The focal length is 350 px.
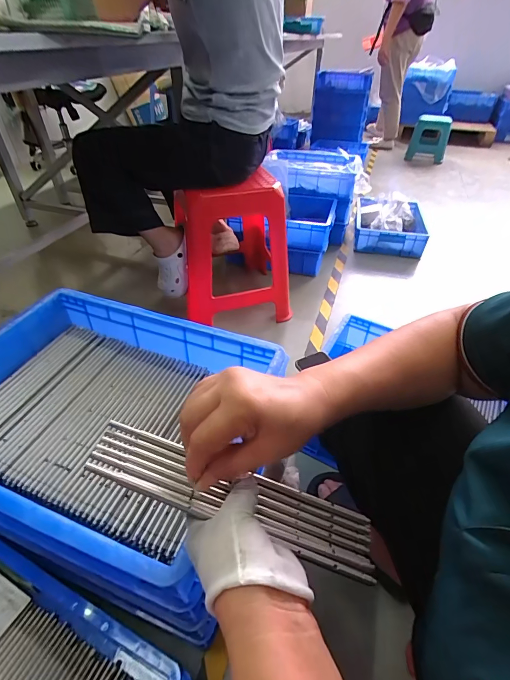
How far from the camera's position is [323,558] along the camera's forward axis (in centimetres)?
28.6

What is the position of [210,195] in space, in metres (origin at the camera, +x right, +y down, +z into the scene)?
(-0.112, -0.366, 0.883)

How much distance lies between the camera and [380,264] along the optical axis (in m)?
1.460

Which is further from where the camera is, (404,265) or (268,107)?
(404,265)

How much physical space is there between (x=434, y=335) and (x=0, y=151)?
1.810 m

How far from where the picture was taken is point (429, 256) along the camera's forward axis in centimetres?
205.3

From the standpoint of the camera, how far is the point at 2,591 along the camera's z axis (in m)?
0.504

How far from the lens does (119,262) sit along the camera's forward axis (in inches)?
64.25

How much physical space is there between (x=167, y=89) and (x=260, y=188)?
6.186ft

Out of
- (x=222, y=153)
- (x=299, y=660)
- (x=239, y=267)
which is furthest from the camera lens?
(x=239, y=267)

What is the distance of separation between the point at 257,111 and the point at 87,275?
1178 millimetres

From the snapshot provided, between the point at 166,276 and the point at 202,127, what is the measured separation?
0.407m

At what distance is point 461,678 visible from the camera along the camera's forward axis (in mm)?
176

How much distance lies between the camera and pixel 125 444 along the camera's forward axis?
0.303 m

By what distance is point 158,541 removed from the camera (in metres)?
0.374

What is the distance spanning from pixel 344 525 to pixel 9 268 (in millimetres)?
1338

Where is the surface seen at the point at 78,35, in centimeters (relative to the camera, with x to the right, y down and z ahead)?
(-26.7, -45.9, 52.5)

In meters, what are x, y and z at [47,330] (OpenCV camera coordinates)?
(-0.340, -0.016, 0.570)

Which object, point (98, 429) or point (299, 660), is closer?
point (299, 660)

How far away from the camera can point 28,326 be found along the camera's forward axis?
0.540 m

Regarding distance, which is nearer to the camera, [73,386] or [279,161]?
[73,386]

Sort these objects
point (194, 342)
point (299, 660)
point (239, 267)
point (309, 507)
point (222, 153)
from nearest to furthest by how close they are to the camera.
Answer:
point (299, 660) < point (309, 507) < point (194, 342) < point (222, 153) < point (239, 267)

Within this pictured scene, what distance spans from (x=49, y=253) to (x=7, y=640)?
1.377 metres
